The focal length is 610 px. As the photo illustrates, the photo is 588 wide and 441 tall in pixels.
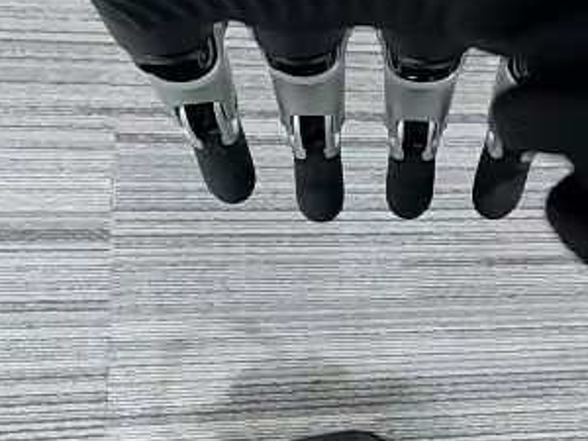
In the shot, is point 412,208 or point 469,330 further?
point 469,330

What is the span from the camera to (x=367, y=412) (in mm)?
516

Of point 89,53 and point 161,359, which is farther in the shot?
point 89,53

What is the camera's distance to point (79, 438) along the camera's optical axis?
0.505m

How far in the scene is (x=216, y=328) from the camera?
21.39 inches

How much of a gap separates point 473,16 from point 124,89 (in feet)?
1.986

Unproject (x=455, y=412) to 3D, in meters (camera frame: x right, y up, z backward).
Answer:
(0.144, -0.170, -0.517)

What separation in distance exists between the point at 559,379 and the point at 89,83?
0.522 m

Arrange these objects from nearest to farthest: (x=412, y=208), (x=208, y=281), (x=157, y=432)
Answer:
1. (x=412, y=208)
2. (x=157, y=432)
3. (x=208, y=281)

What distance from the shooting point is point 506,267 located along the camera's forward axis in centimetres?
57.4

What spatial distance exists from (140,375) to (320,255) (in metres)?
0.192

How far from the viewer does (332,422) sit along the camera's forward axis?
1.682ft

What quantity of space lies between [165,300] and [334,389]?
6.63 inches

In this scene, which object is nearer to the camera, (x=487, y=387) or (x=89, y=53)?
(x=487, y=387)

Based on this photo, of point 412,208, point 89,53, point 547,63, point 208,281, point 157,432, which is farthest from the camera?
point 89,53

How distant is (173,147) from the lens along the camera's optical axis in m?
0.614

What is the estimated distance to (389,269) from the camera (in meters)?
0.571

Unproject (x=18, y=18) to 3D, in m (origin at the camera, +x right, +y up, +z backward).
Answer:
(-0.260, 0.186, -0.665)

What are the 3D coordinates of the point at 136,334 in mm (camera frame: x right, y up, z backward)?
(-137, -100, -540)

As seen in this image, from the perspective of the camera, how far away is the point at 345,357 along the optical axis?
53.5 centimetres

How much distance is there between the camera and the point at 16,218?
0.579 metres

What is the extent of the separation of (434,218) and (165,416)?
0.308 m

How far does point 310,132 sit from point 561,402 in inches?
18.21
